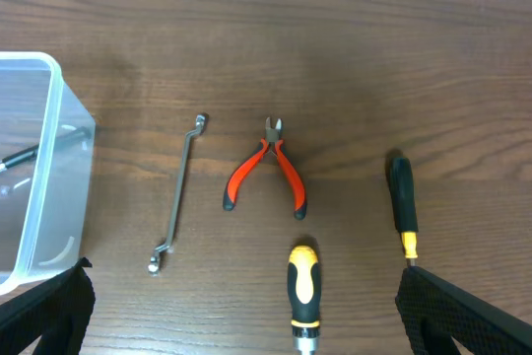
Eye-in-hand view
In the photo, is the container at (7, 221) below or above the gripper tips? above
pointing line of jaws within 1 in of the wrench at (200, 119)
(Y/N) N
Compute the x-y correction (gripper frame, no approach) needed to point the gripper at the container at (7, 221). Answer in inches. left 9.2 in, then down 3.9 in
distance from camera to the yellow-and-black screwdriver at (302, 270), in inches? 10.8 in
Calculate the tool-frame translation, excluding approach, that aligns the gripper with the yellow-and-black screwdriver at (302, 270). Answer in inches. right 2.0 in, then down 4.6 in
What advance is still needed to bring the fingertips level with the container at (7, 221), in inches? 7.6 in
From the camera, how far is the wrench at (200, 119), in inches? 13.4 in
